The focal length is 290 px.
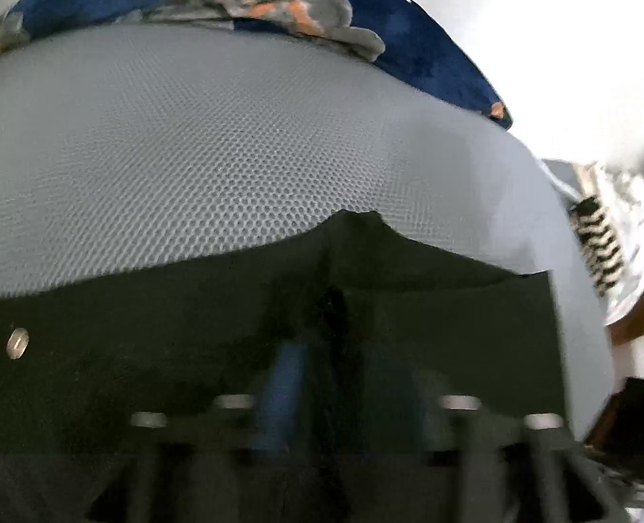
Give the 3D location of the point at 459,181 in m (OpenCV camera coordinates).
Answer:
(0.157, -0.093, 0.302)

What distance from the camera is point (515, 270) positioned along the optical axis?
276 mm

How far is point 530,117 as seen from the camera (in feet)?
1.76

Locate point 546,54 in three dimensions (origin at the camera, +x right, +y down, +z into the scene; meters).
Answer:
(0.467, -0.454, 0.365)

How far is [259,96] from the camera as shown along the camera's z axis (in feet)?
0.76

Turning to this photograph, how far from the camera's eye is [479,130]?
1.374ft

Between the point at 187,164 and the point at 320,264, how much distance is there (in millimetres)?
111

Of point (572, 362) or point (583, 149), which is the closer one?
point (572, 362)

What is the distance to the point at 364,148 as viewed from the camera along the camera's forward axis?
252 millimetres

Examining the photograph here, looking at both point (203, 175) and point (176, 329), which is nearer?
point (176, 329)

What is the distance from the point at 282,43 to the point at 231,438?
1.308ft

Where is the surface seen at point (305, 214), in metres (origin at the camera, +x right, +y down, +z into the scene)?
(-0.011, -0.031, 0.192)

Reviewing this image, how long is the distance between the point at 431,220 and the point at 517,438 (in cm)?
21.1

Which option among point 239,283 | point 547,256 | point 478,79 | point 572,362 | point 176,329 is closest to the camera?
point 176,329

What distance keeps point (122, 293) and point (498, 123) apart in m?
0.67

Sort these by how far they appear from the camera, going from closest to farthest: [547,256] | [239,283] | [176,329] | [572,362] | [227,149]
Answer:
[176,329]
[239,283]
[227,149]
[572,362]
[547,256]

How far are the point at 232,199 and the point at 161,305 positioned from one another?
0.258 feet

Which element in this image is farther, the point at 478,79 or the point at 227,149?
the point at 478,79

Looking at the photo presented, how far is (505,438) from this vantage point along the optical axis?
0.06m

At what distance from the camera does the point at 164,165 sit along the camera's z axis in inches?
6.53

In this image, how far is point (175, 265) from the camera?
0.14 meters

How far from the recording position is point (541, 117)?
20.93 inches

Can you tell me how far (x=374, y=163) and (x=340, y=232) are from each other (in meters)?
0.10
